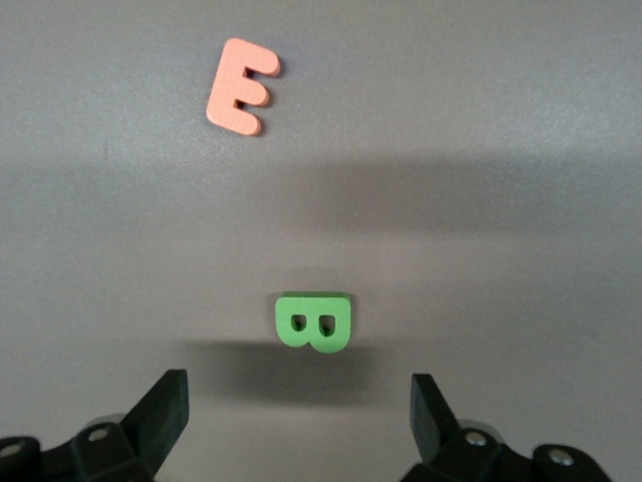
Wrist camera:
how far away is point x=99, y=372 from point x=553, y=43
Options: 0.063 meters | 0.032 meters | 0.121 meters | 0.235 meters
0.235 meters
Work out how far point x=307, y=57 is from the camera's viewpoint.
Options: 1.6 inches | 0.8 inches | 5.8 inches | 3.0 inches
5.8 inches
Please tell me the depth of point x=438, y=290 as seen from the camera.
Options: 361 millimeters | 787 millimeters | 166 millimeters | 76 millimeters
166 millimeters
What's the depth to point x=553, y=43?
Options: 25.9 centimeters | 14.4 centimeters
14.4 centimeters
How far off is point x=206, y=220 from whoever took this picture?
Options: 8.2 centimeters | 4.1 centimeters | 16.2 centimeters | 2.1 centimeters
16.2 centimeters
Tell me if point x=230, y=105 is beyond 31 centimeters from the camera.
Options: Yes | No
No
